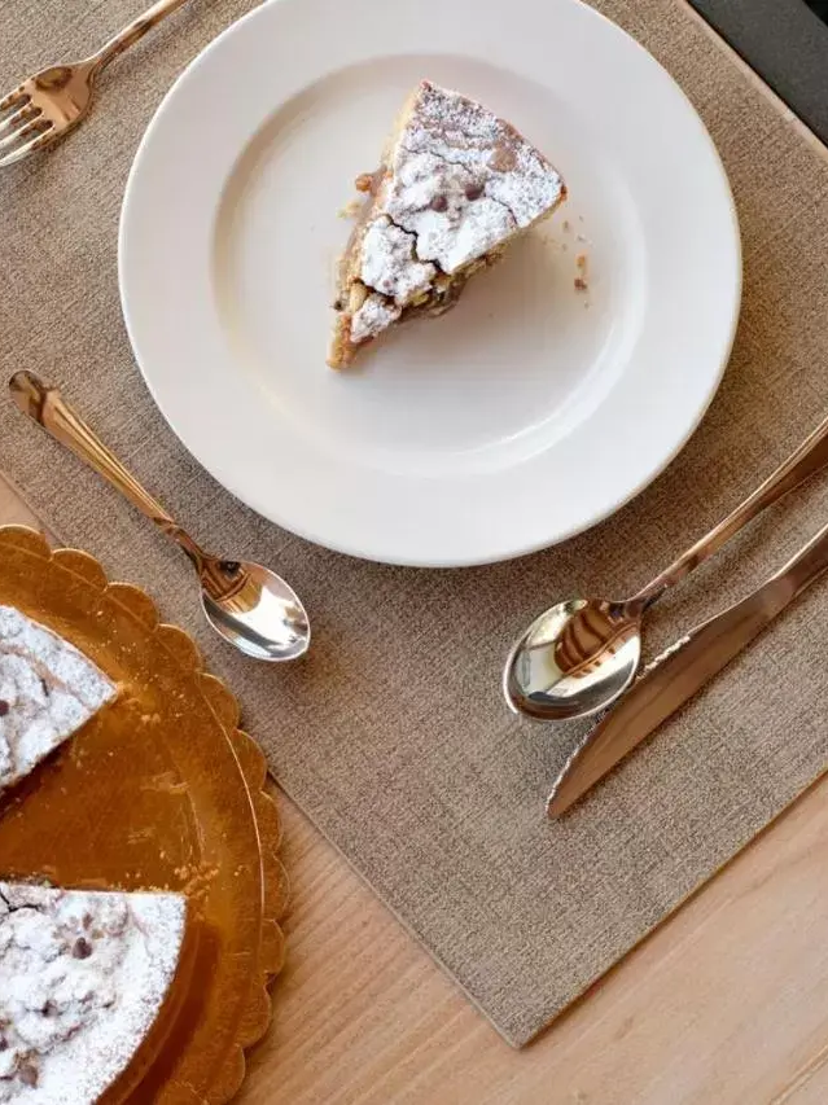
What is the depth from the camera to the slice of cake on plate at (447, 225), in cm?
107.8
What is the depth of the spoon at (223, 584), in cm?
108.5
